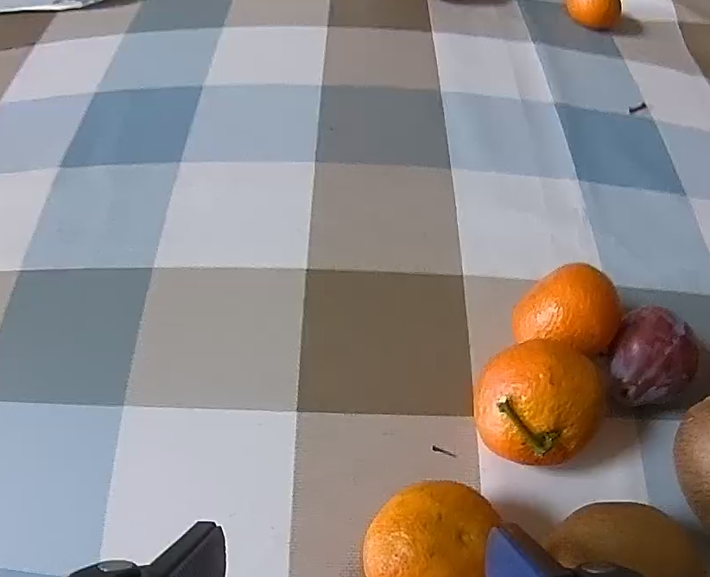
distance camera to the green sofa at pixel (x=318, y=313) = Not in this picture
pixel of the kiwi = (x=622, y=539)
the spot at (x=618, y=507)–the spot at (x=536, y=28) distance = 33 cm
